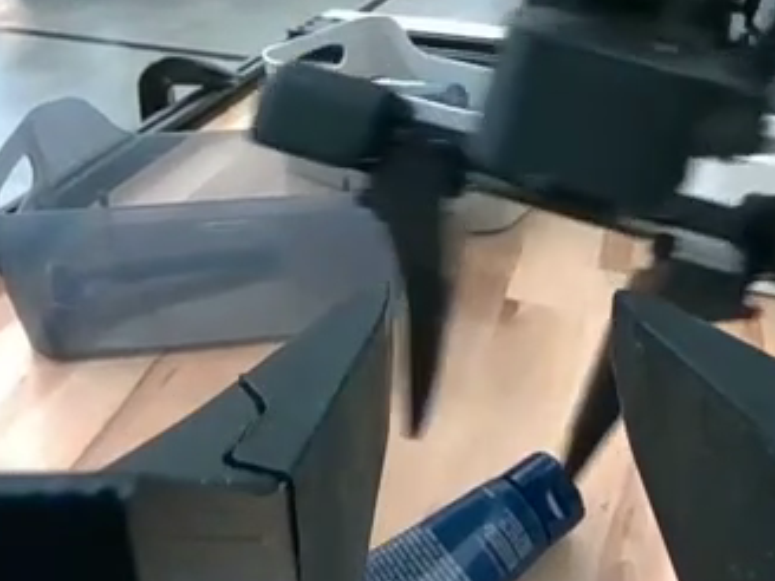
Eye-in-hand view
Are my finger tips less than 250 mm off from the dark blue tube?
yes

